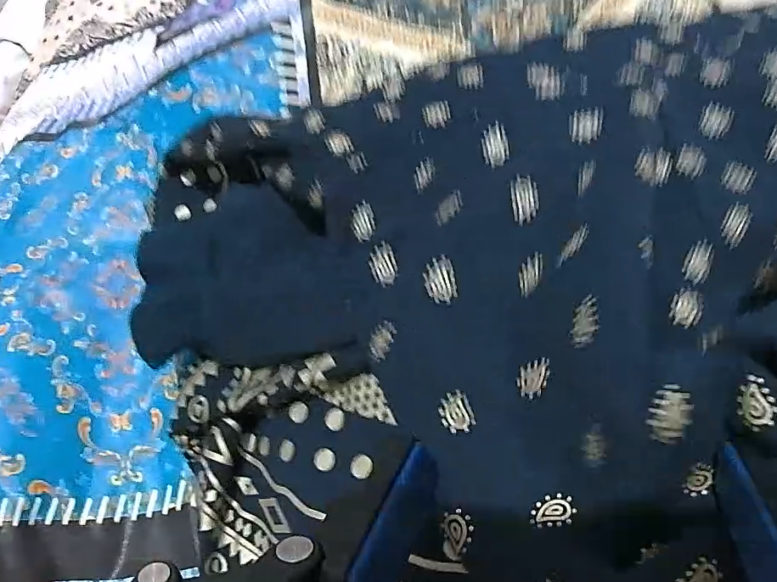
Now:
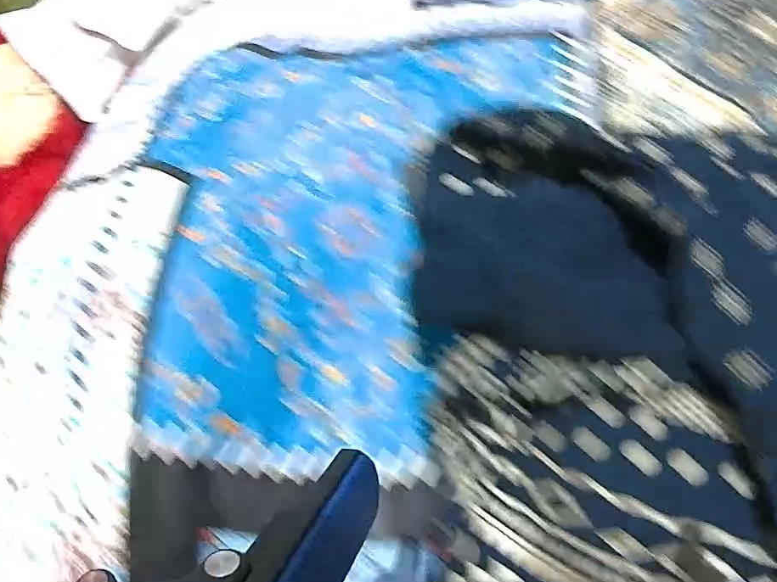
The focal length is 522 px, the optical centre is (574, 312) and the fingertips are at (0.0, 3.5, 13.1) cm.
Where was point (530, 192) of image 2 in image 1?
[227, 201]
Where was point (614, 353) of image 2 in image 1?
[298, 350]
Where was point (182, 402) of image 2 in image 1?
[6, 477]
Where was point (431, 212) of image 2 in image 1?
[146, 253]
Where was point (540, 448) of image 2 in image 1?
[257, 458]
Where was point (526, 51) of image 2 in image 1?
[245, 54]
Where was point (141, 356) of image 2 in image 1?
out of view
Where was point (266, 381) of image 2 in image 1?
[68, 441]
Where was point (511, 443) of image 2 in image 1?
[230, 459]
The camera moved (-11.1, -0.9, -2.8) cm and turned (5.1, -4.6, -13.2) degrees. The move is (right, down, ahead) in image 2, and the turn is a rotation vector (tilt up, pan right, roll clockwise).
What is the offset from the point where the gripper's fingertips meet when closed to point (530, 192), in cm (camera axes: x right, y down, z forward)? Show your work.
Match in image 1: (227, 201)
Lens distortion: too large to triangulate
Depth by eye ≈ 24.1 cm
Right of the camera ≈ -2.1 cm
Down from the camera ≈ -5.7 cm
Offset = (right, down, depth) − fingertips = (-2.1, -5.7, 24.1) − (0.0, 3.5, 13.1) = (-2.1, -9.2, 11.0) cm
Between the fingers? no
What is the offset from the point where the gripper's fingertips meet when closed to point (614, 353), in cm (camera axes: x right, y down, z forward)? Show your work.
Match in image 1: (298, 350)
Lens distortion: too large to triangulate
Depth by eye ≈ 21.2 cm
Right of the camera = (x − centre x) × depth / focal length = (614 − 574) × 21.2 / 522 = 1.6 cm
Down from the camera = (y − centre y) × depth / focal length = (353 − 312) × 21.2 / 522 = 1.7 cm
Offset = (right, down, depth) − fingertips = (1.6, 1.7, 21.2) − (0.0, 3.5, 13.1) = (1.6, -1.8, 8.1) cm
Between the fingers? no
